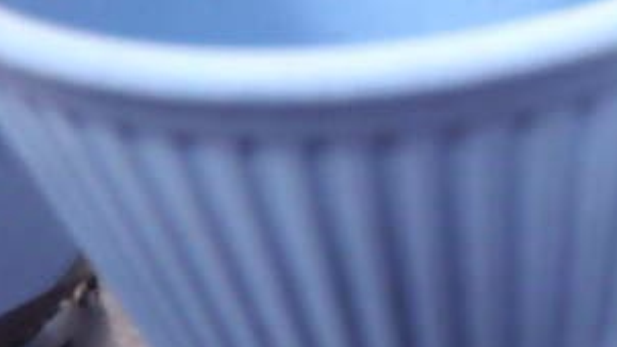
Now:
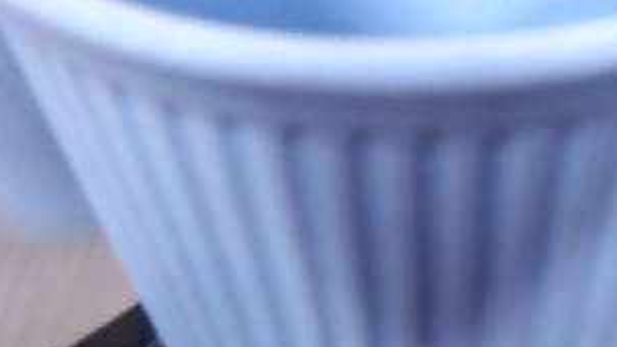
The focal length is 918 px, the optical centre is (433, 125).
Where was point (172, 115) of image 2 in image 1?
moved
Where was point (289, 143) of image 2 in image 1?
moved
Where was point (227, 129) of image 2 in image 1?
moved
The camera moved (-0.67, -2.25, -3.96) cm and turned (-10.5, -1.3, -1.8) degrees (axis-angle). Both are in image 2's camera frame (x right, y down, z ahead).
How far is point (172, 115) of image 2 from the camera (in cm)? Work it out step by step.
Match in image 1: it moved, so can't triangulate
Depth ≈ 5.8 cm
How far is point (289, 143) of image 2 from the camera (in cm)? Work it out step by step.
Match in image 1: it moved, so can't triangulate
Depth ≈ 5.8 cm
